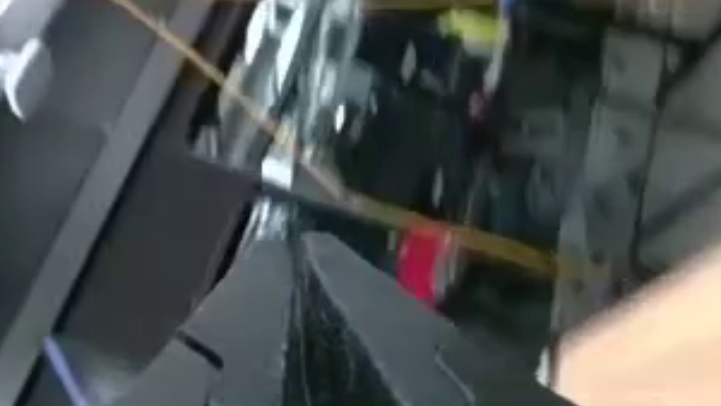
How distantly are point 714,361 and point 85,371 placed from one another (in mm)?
2915

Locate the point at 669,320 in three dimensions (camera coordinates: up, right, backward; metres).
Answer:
(-0.080, 0.210, -0.600)

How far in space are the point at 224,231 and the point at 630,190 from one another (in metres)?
1.838

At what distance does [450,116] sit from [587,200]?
4.749 feet

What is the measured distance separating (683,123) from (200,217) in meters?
2.032

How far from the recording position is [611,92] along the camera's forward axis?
408.6 cm

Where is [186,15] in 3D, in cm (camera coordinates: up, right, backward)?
(87.3, -81.5, -352.0)

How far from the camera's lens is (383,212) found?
8.445 ft

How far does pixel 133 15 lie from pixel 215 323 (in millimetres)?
3660

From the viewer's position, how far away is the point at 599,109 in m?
4.069

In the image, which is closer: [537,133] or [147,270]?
[147,270]

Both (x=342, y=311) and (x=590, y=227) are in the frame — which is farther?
(x=590, y=227)

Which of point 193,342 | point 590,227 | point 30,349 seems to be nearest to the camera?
point 193,342

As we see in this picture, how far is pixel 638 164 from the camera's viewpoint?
3795 mm

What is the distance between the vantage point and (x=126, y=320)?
10.271ft

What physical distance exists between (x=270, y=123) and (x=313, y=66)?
1.104ft

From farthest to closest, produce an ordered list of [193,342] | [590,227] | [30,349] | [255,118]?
[590,227]
[255,118]
[30,349]
[193,342]

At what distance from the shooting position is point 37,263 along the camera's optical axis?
3116mm

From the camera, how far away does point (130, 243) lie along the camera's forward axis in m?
3.212

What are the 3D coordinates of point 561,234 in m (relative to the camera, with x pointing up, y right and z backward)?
(-0.136, 0.898, -3.864)

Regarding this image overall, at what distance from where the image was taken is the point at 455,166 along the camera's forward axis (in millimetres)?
2606

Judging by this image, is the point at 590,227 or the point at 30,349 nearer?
the point at 30,349

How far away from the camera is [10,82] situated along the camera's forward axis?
9.967 ft
